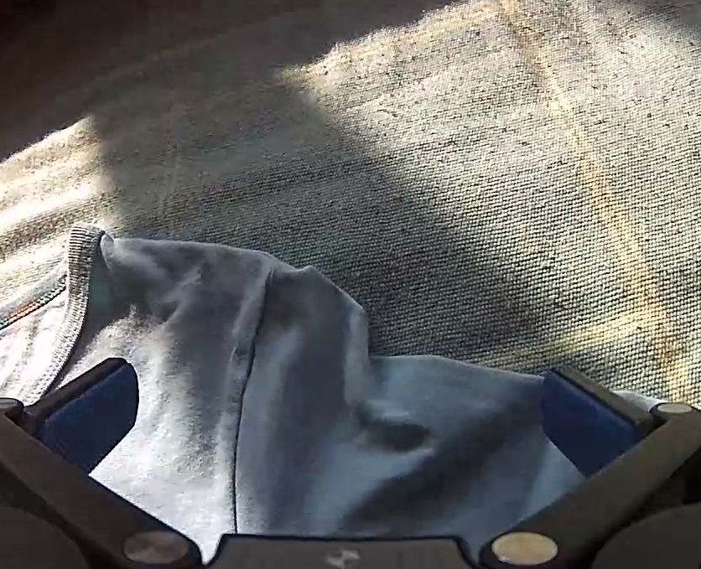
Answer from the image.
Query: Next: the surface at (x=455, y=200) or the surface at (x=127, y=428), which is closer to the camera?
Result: surface at (x=127, y=428)
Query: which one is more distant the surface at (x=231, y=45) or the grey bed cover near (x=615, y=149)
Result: surface at (x=231, y=45)
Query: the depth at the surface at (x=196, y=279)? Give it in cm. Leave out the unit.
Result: 21.9
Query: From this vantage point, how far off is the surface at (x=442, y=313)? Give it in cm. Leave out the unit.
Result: 19.4
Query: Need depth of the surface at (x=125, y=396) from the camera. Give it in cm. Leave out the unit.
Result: 12.5
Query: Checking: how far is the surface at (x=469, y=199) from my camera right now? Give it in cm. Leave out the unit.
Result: 20.9
